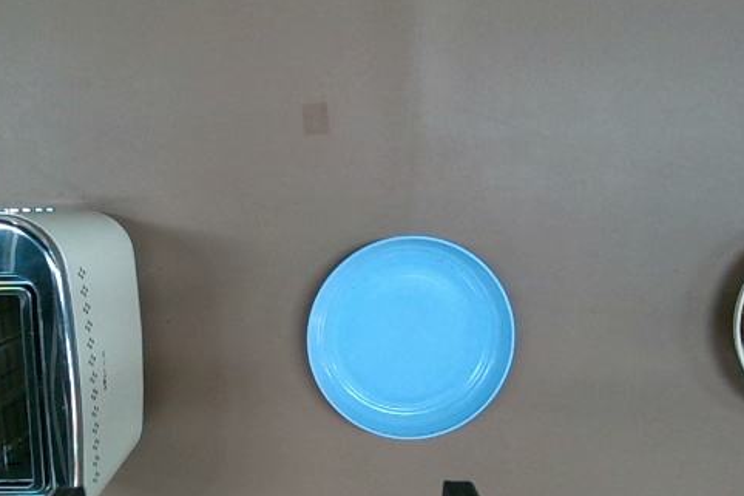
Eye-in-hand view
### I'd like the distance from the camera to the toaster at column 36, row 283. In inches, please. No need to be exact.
around 16 inches

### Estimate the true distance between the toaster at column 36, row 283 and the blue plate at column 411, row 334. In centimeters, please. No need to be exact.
around 34 centimeters

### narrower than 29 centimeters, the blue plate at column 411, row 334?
yes

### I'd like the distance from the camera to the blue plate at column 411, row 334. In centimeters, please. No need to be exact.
around 59 centimeters

